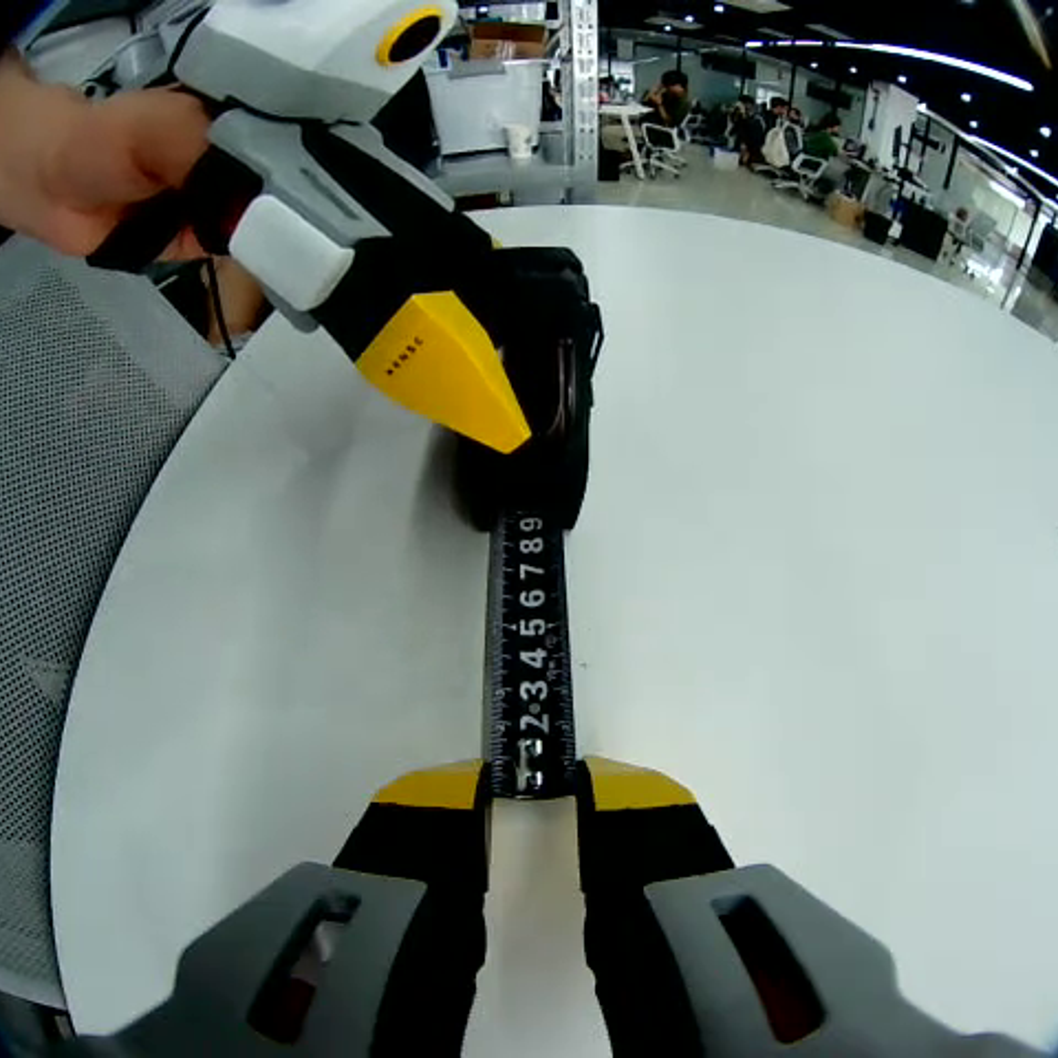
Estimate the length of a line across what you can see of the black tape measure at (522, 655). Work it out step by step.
Real size ≈ 2.3 cm
Endpoints: (487, 657), (569, 653)
Size in the image = √((569 - 487)² + (657 - 653)²) = 82 px
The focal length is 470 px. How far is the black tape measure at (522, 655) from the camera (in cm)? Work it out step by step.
Depth = focal length × real size / size in the image = 470 × 2.3 / 82 = 13.2 cm
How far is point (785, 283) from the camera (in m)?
0.290
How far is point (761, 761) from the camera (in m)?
0.116
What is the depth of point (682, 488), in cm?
17.6
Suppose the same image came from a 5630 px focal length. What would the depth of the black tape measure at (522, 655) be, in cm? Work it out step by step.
Depth = focal length × real size / size in the image = 5630 × 2.3 / 82 = 157.9 cm
